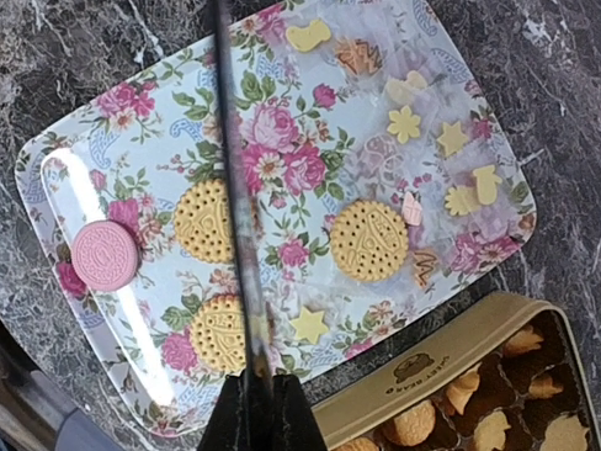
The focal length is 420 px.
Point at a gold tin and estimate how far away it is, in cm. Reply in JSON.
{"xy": [472, 338], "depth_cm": 21.5}
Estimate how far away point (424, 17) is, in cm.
25.7
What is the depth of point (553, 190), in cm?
25.8
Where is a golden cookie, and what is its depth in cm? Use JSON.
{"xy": [367, 233], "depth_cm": 23.8}
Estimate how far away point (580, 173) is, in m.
0.259
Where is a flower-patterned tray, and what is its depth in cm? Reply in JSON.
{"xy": [125, 155], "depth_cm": 25.8}
